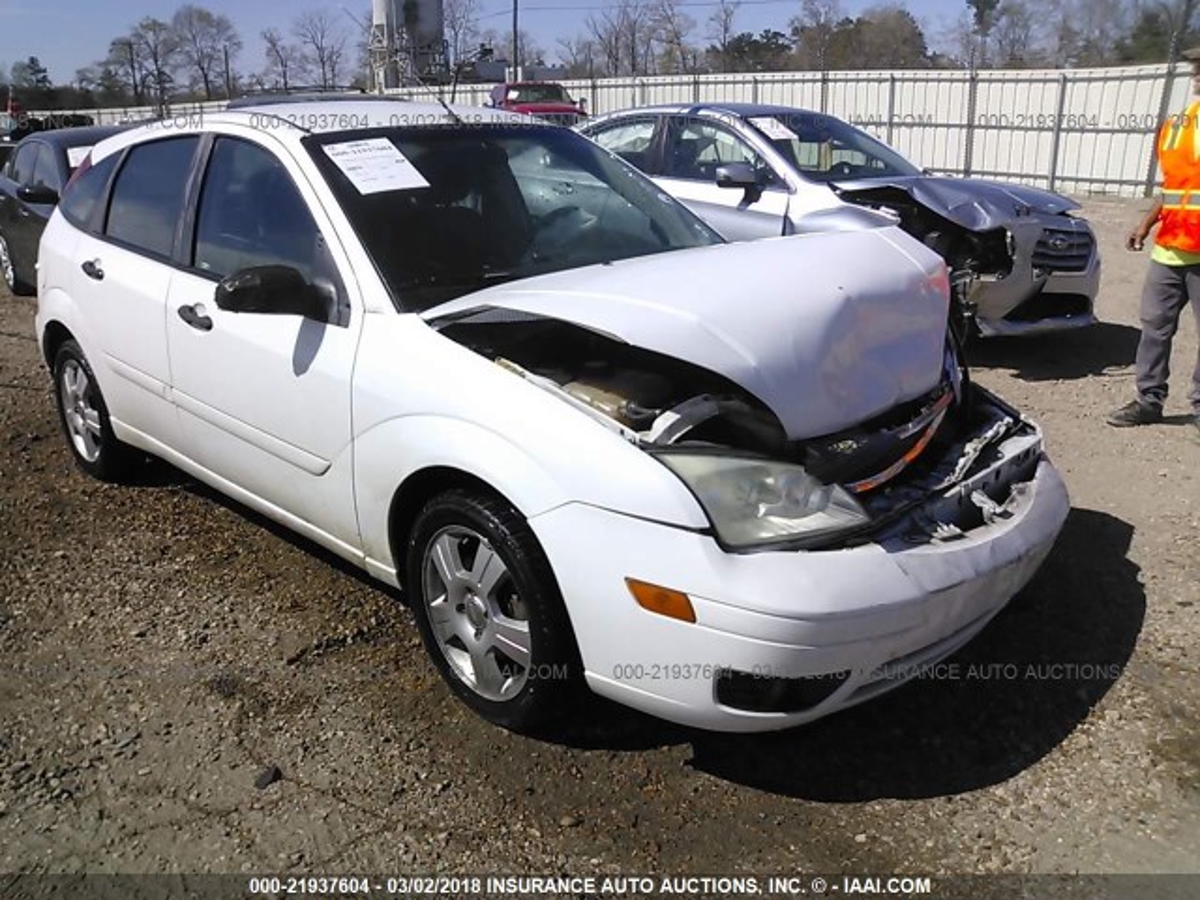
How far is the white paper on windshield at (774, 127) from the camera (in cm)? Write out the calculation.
Opposite edges: (749, 120), (798, 138)
True size ≈ 37.7 cm
Size in pixels = √((798 − 749)² + (138 − 120)²) = 52 px
Focal length ≈ 1060 px
Distance = focal length × true size / size in pixels = 1060 × 37.7 / 52 = 768.5 cm
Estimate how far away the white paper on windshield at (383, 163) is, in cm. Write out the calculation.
Opposite edges: (323, 146), (428, 187)
True size ≈ 37.8 cm
Size in pixels = √((428 − 323)² + (187 − 146)²) = 113 px
Distance = focal length × true size / size in pixels = 1060 × 37.8 / 113 = 354.6 cm
